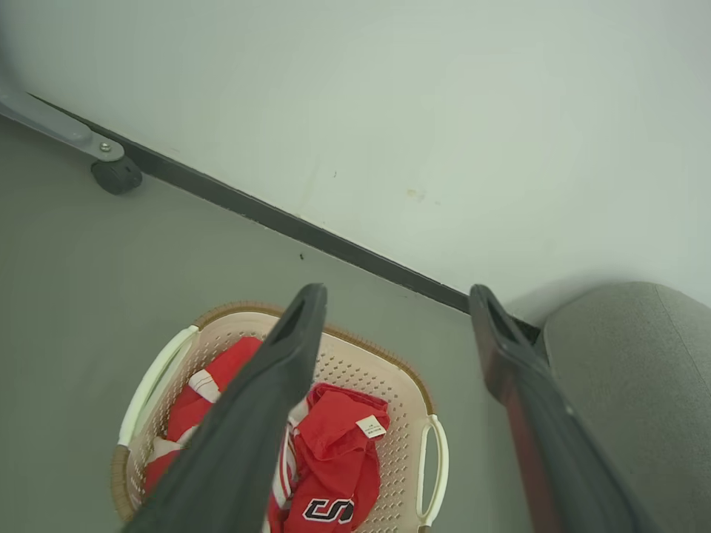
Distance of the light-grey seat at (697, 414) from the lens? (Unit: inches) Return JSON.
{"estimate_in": 15.9}
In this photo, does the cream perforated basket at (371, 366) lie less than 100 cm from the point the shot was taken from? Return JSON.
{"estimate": true}
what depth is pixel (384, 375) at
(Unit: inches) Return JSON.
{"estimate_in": 18.5}
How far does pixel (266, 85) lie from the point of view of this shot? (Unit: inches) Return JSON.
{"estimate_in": 20.3}
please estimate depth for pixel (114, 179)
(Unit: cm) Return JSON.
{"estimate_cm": 57.8}
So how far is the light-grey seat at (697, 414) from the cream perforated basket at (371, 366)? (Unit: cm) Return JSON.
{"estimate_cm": 43.8}
